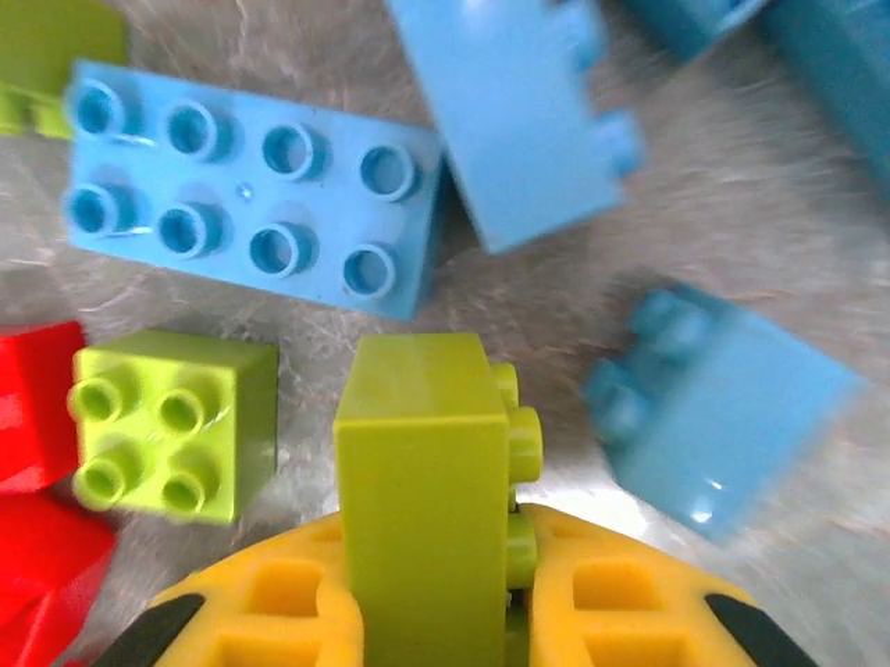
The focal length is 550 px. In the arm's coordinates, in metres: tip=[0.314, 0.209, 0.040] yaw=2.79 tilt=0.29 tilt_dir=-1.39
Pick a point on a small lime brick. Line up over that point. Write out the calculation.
Small lime brick: at (167, 425)
Spot straight below the gripper: (452, 533)
Offset right in the image ≈ -0.052 m
Offset up in the image ≈ 0.017 m
Image right, in the arm's axes = (cos(yaw), sin(yaw)) = (cos(2.79), sin(2.79)) = (-0.939, 0.344)
Image up, in the arm's axes = (-sin(yaw), cos(yaw)) = (-0.344, -0.939)
Move = offset right · image right + offset up · image up = -0.052 · (-0.939, 0.344) + 0.017 · (-0.344, -0.939) = (0.043, -0.034) m
Target = tip + move = (0.314, 0.209) + (0.043, -0.034) = (0.357, 0.175) m
Distance to move = √(0.043² + (-0.034)²) = 0.055 m
Lined up before moving (within 0.02 m)? 0.055 ≥ 0.02, so no
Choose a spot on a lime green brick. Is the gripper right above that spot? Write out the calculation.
Lime green brick: at (416, 431)
Spot straight below the gripper: (452, 533)
Offset right in the image ≈ 0.001 m
Offset up in the image ≈ 0.031 m
Image right, in the arm's axes = (cos(yaw), sin(yaw)) = (cos(2.79), sin(2.79)) = (-0.939, 0.344)
Image up, in the arm's axes = (-sin(yaw), cos(yaw)) = (-0.344, -0.939)
Move = offset right · image right + offset up · image up = 0.001 · (-0.939, 0.344) + 0.031 · (-0.344, -0.939) = (-0.012, -0.029) m
Target = tip + move = (0.314, 0.209) + (-0.012, -0.029) = (0.302, 0.180) m
Distance to move = √((-0.012)² + (-0.029)²) = 0.031 m
Lined up (within 0.02 m)? 0.031 ≥ 0.02, so no
